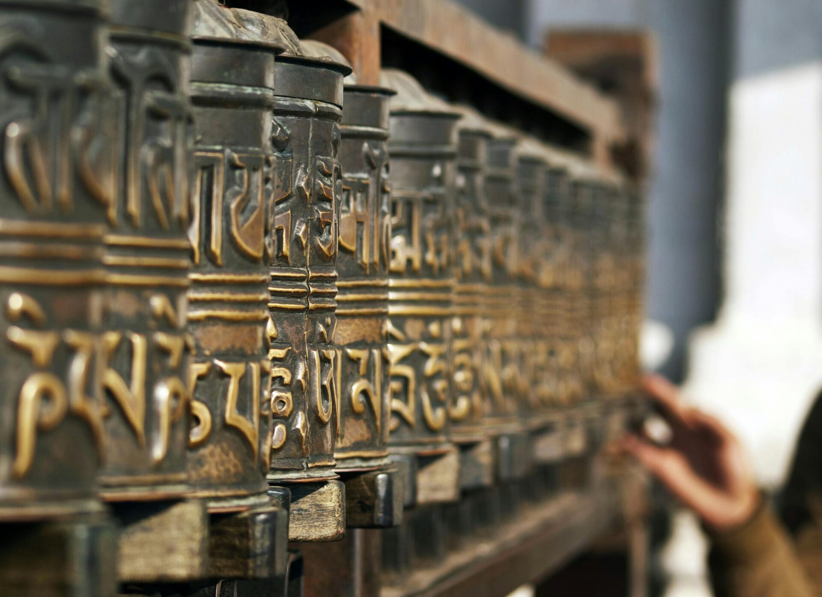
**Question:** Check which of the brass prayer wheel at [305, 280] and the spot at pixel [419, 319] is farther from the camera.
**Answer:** Between the brass prayer wheel at [305, 280] and the spot at pixel [419, 319], the one lying at greater depth is the spot at pixel [419, 319].

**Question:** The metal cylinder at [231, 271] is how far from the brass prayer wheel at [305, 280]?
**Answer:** The actual distance between the brass prayer wheel at [305, 280] and the metal cylinder at [231, 271] is close to 0.14 m.

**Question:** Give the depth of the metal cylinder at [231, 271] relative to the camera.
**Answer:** The camera depth at the metal cylinder at [231, 271] is 1.43 m.

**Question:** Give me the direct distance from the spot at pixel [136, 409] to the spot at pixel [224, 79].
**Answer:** The actual distance between the spot at pixel [136, 409] and the spot at pixel [224, 79] is close to 0.20 m.

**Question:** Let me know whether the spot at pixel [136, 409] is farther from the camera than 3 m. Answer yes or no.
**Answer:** no

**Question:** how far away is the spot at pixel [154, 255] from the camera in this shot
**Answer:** From the viewpoint of this photo, the spot at pixel [154, 255] is 1.34 m away.

